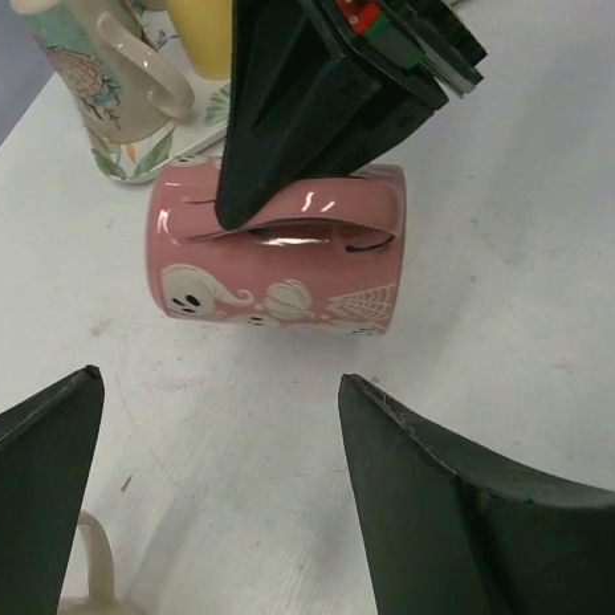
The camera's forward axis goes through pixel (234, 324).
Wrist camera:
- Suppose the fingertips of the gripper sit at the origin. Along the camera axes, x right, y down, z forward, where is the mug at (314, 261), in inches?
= (1.5, -1.7, 2.8)
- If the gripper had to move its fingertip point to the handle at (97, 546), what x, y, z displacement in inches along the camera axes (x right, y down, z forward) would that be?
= (-2.7, 4.0, 4.9)
